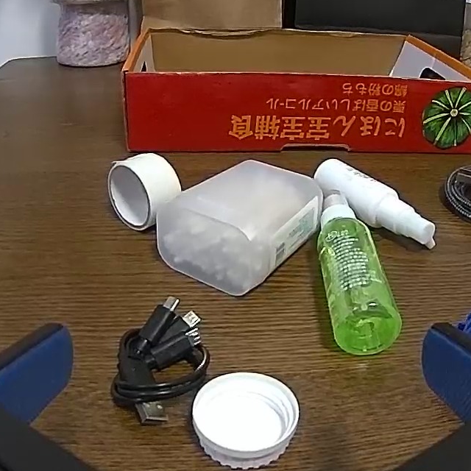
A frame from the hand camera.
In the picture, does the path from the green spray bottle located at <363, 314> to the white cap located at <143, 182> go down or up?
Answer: up
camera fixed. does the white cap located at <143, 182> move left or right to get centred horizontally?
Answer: right
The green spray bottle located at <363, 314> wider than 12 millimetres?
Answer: yep
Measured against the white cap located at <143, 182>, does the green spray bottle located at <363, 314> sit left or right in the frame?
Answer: right
